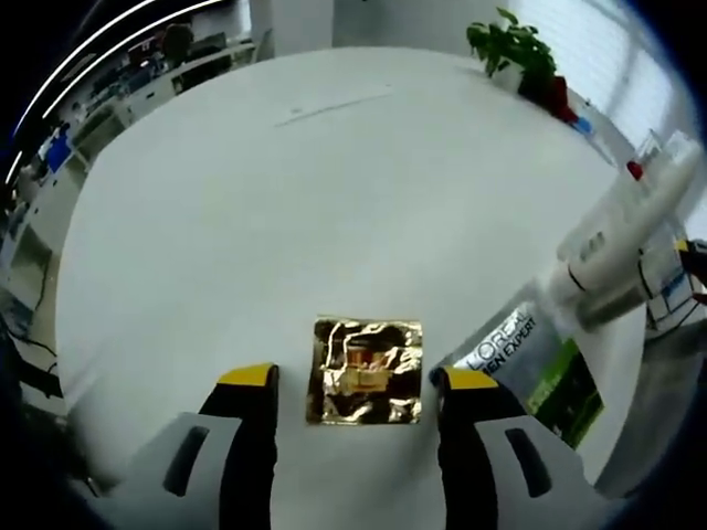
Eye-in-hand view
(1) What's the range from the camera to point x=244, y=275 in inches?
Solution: 5.9in
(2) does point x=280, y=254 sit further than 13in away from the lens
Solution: Nope
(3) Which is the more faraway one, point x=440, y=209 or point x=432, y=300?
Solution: Point x=440, y=209
